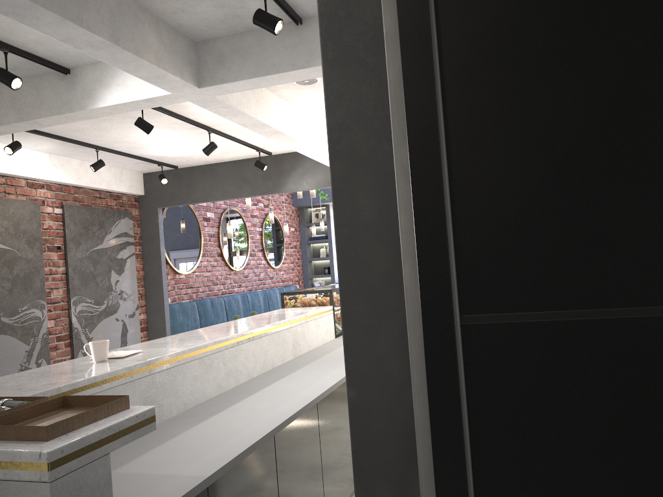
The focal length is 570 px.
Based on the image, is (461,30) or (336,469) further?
(336,469)

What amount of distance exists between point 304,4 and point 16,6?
148cm

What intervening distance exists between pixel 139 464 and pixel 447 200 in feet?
5.40

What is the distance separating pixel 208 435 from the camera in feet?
7.83

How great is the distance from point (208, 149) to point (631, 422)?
5.29 meters

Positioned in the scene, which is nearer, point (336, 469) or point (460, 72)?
point (460, 72)

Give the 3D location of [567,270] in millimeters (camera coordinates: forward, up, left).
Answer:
(933, -26, -383)

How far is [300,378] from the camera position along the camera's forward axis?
11.4 feet

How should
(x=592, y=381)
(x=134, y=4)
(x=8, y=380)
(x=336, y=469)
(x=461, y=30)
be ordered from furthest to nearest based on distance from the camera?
1. (x=336, y=469)
2. (x=134, y=4)
3. (x=8, y=380)
4. (x=461, y=30)
5. (x=592, y=381)

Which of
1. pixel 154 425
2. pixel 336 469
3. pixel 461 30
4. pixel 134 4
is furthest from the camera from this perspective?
pixel 336 469

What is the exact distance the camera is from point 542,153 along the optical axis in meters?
0.94

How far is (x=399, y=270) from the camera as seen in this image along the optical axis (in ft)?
3.39

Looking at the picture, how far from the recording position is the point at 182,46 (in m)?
3.50

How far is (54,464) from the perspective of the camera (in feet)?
4.22

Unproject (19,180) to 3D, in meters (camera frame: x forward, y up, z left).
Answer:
(6.08, 0.77, 3.30)

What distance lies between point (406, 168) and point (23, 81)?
3989 millimetres

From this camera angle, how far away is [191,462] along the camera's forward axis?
2053mm

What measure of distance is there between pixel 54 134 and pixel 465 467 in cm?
568

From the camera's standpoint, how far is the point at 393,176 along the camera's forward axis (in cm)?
104

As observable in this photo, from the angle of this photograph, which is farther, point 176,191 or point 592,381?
point 176,191

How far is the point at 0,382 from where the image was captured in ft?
7.49

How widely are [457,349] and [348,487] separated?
295 centimetres

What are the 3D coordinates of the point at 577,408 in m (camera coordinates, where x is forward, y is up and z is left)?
(0.93, -0.25, -0.40)
